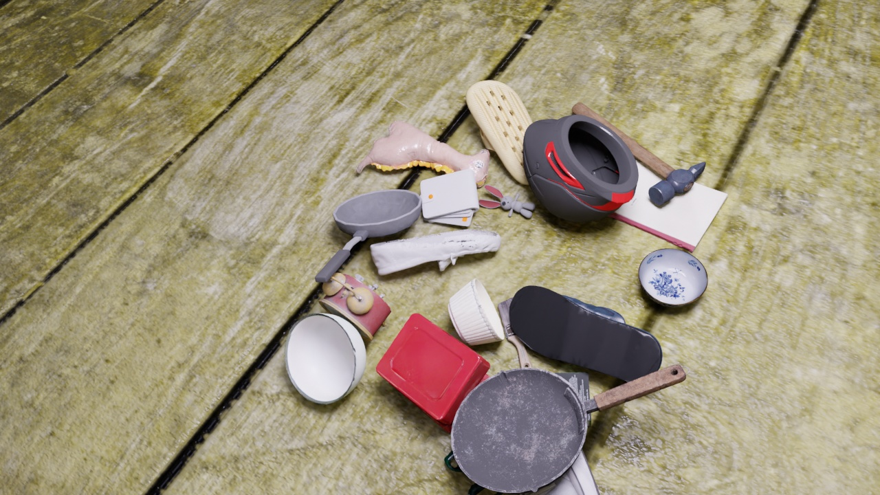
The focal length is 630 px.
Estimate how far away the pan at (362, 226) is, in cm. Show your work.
Edges: (315, 277), (421, 207)
Real size parallel to the image plane ≈ 23.7 cm
Size in the image = √((421 − 315)² + (277 − 207)²) = 127 px
Distance = focal length × real size ÷ size in the image = 630 × 23.7 ÷ 127 = 117.6 cm
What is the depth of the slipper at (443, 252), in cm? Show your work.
Edges: (372, 260), (501, 239)
Real size parallel to the image plane ≈ 24.6 cm
Size in the image = √((501 − 372)² + (260 − 239)²) = 131 px
Distance = focal length × real size ÷ size in the image = 630 × 24.6 ÷ 131 = 118.3 cm
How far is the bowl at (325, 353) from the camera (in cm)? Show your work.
Edges: (325, 313), (325, 404)
Real size parallel to the image plane ≈ 15.7 cm
Size in the image = 404 − 313 = 91 px
Distance = focal length × real size ÷ size in the image = 630 × 15.7 ÷ 91 = 108.7 cm
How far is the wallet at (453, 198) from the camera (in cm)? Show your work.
Edges: (420, 198), (478, 198)
Real size parallel to the image plane ≈ 11.7 cm
Size in the image = 478 − 420 = 58 px
Distance = focal length × real size ÷ size in the image = 630 × 11.7 ÷ 58 = 127.1 cm
